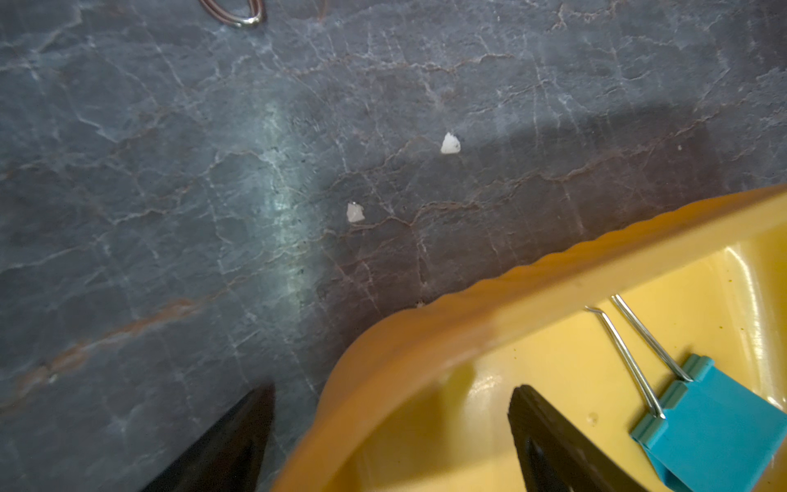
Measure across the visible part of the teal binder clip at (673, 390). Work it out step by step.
True size ≈ 4.9 cm
Opposite edges: (637, 441), (699, 356)
Apparent size = √((699 - 637)² + (441 - 356)²) = 105 px
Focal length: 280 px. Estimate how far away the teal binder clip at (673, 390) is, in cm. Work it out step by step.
Distance from the camera = focal length · true size / apparent size = 280 · 4.9 / 105 = 13.1 cm
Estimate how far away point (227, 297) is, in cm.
9.7
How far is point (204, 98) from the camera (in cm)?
9.7
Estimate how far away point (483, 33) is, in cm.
12.0
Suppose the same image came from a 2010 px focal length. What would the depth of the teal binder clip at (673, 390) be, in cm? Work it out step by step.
Distance from the camera = focal length · true size / apparent size = 2010 · 4.9 / 105 = 93.8 cm
